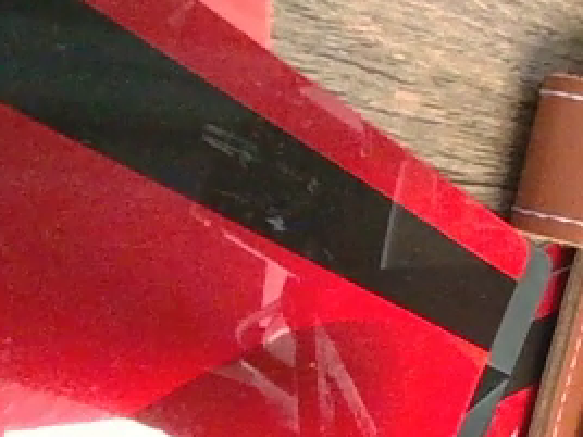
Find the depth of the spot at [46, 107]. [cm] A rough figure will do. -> The camera is 8 centimetres from the spot at [46, 107].
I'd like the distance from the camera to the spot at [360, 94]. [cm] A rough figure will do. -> Roughly 10 centimetres.
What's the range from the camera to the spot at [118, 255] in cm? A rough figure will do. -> About 8 centimetres from the camera.
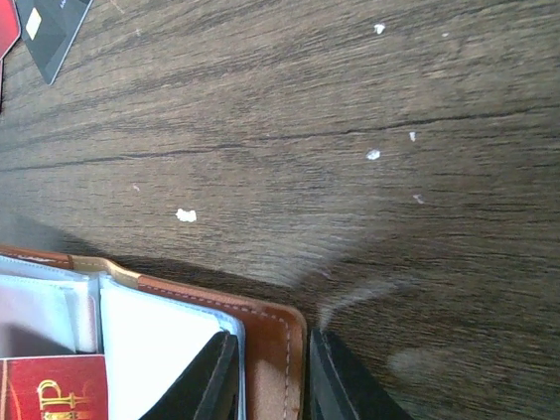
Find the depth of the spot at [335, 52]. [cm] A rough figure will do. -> The camera is 9 centimetres from the spot at [335, 52].
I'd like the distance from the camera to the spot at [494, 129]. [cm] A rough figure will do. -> Roughly 8 centimetres.
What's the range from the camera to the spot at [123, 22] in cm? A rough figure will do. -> About 13 centimetres from the camera.
